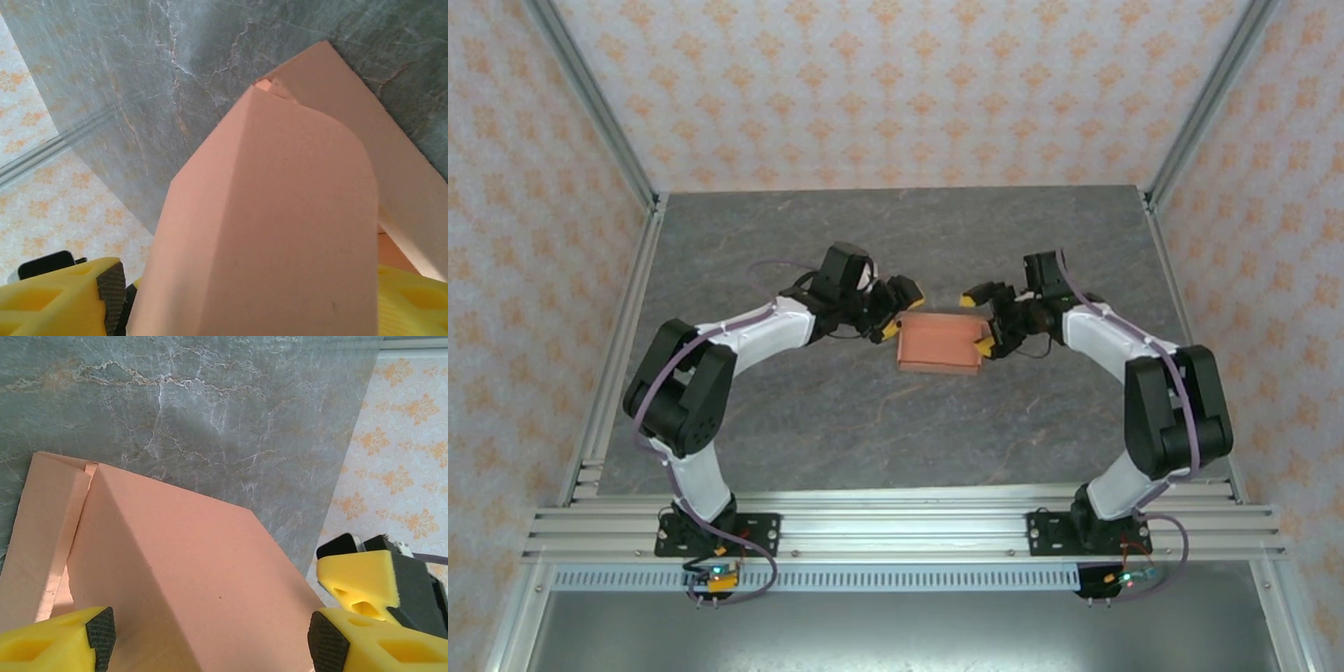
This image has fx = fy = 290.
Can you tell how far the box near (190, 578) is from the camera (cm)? 10.7 centimeters
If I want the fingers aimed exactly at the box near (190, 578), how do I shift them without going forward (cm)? left by 0.8 centimeters, up by 0.4 centimeters
